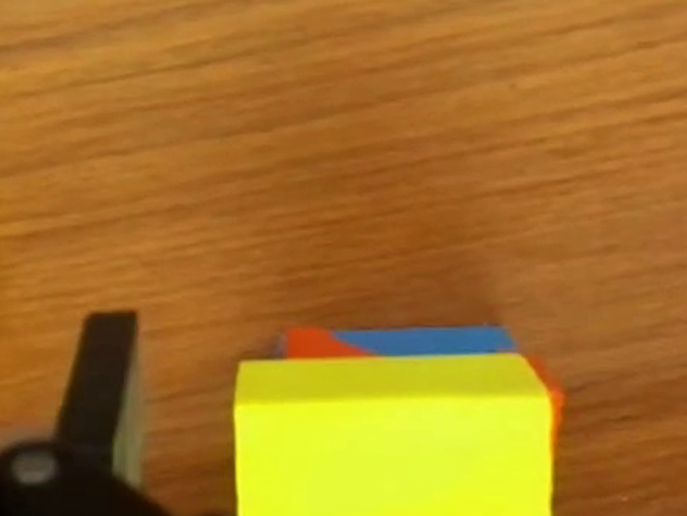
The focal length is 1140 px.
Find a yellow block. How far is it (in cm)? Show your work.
Location: (387, 442)
Edges: (235, 452), (549, 445)
Size in the image = sqrt((549 - 235)^2 + (452 - 445)^2) = 314 px
Real size ≈ 6.1 cm
Distance = focal length * real size / size in the image = 1140 * 6.1 / 314 = 22.1 cm
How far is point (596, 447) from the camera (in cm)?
30.4
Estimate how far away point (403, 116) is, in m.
0.291
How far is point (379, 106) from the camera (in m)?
0.291
